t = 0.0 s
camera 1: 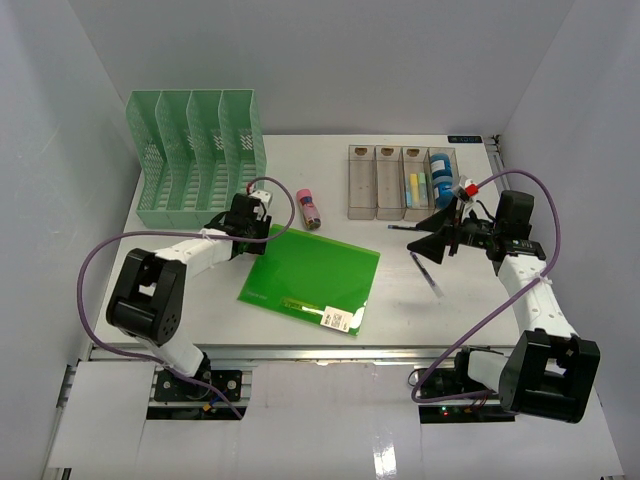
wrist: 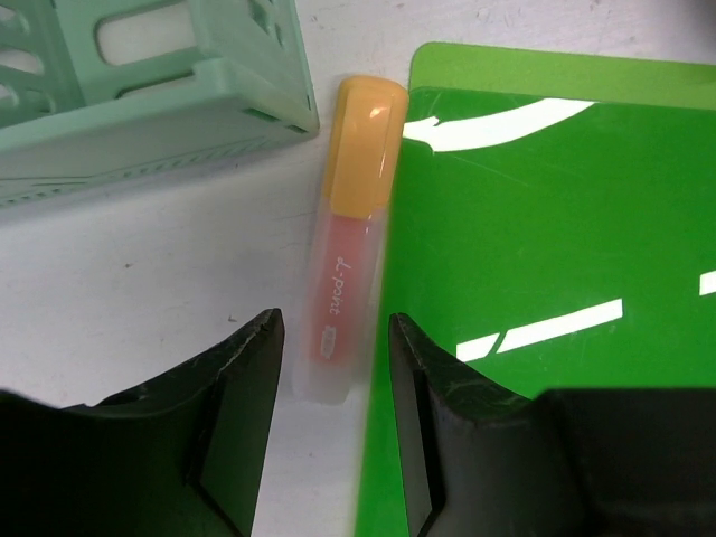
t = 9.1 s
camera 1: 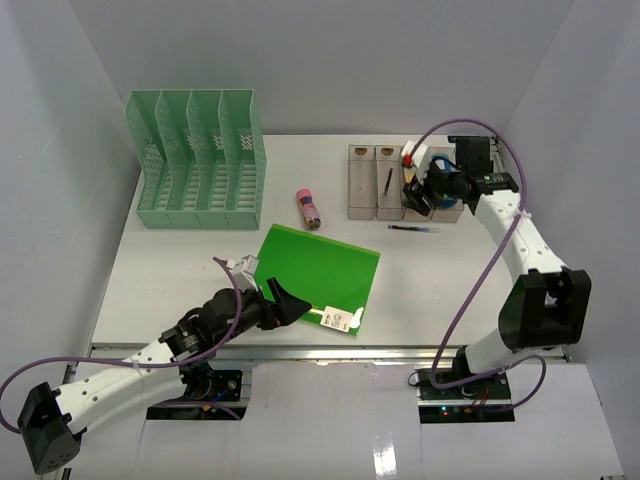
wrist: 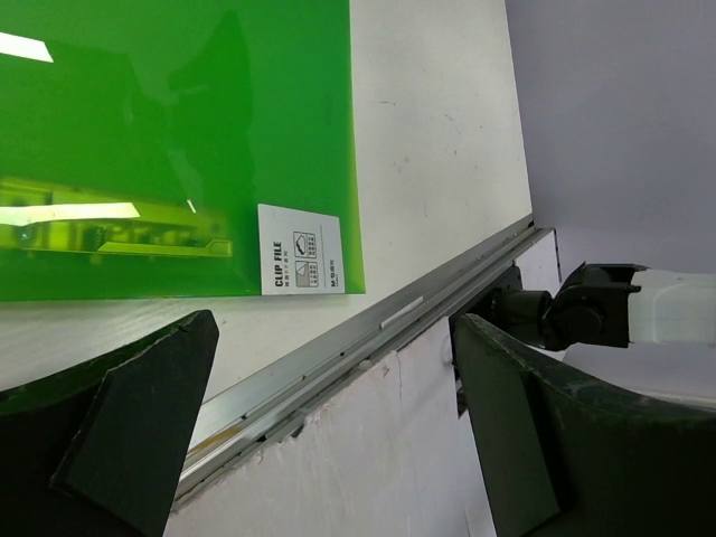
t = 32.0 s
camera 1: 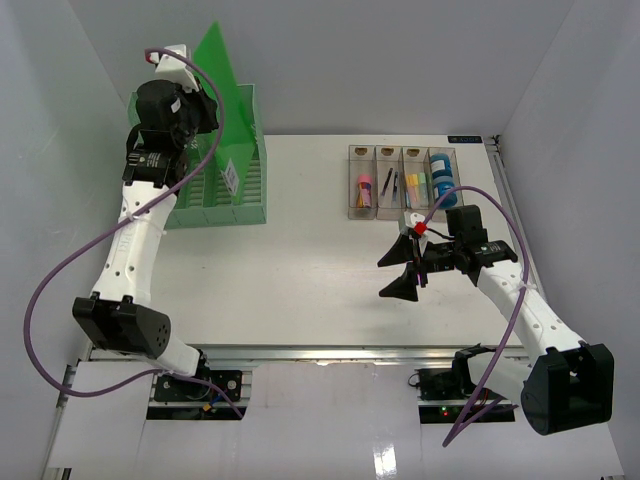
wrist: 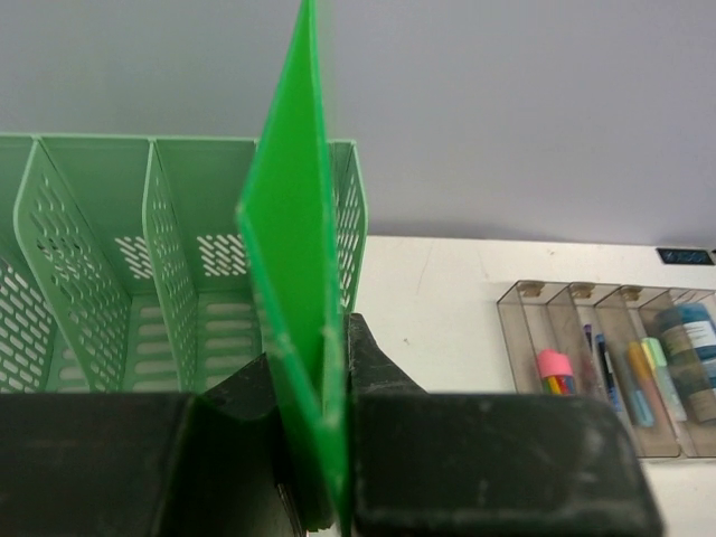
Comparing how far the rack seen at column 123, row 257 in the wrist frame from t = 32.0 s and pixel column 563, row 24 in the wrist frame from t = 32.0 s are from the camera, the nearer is pixel column 563, row 24 in the wrist frame from t = 32.0 s.
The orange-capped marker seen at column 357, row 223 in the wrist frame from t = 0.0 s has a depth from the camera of 14.8 cm.
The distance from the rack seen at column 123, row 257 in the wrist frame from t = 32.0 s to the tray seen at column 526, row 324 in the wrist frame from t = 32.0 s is 53.0 cm.
